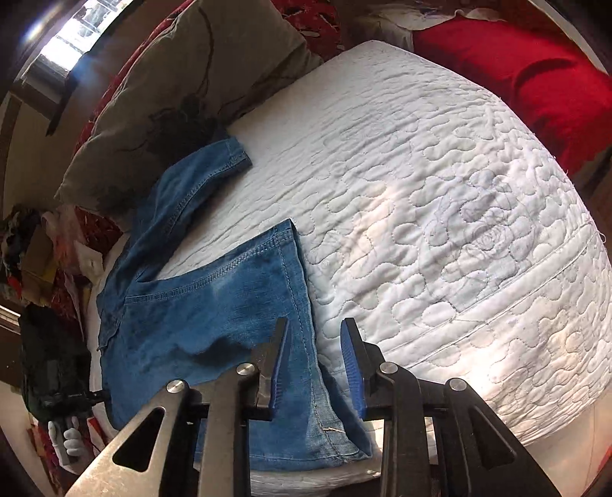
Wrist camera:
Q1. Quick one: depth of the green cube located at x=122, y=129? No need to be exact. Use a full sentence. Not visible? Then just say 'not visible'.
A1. not visible

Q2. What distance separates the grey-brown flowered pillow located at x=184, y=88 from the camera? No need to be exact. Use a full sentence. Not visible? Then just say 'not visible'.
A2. Measured from the camera, the grey-brown flowered pillow located at x=184, y=88 is 28 cm away.

